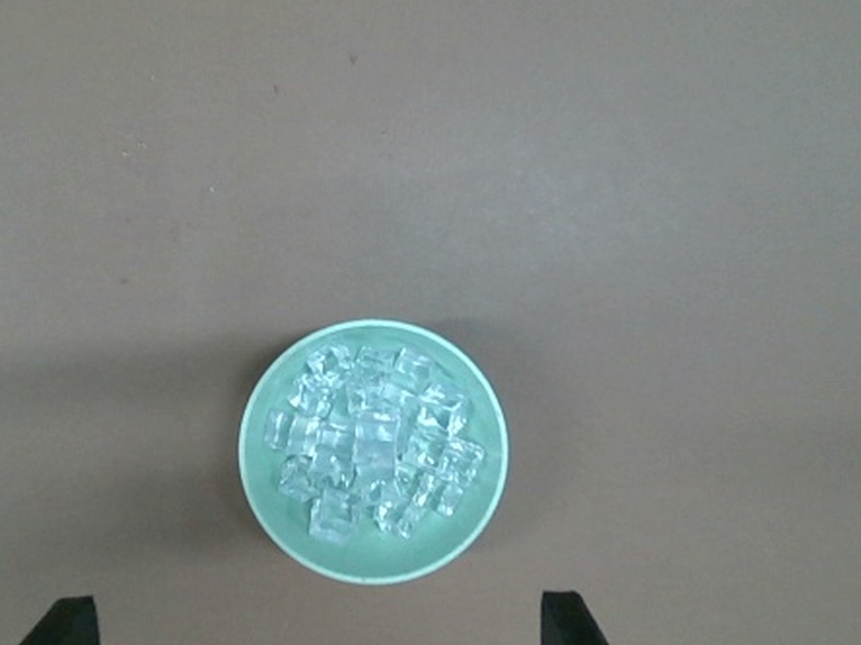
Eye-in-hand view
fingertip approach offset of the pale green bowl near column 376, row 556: 8.8 inches
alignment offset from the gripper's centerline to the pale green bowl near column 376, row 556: right: 0.6 inches, down: 3.3 inches
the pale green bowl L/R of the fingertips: right
